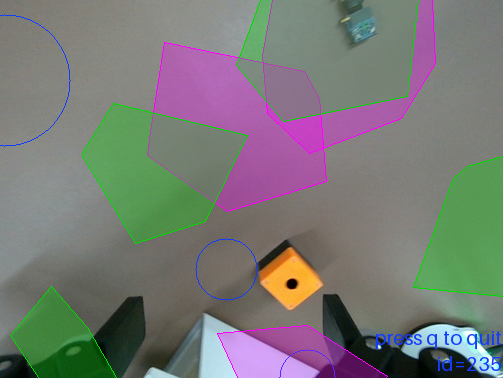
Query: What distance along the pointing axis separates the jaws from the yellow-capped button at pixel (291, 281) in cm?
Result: 33.4 cm
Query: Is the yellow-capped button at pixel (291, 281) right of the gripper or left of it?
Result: Right
